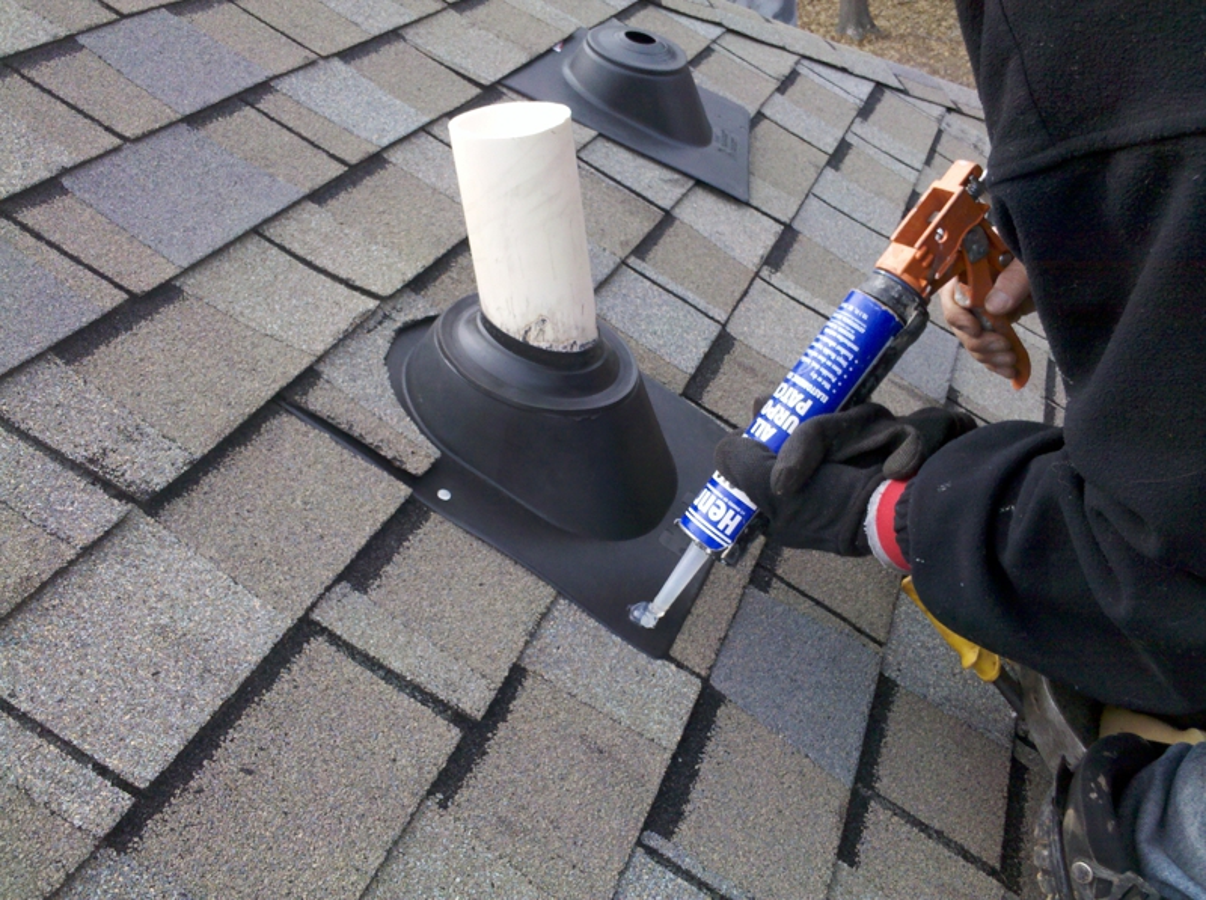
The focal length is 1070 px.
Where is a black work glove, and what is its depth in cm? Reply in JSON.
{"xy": [834, 469], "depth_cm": 80.2}
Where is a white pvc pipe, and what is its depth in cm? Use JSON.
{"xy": [526, 223], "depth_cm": 75.7}
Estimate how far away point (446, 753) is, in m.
0.657
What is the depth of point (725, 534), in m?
0.765
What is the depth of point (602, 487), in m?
0.832
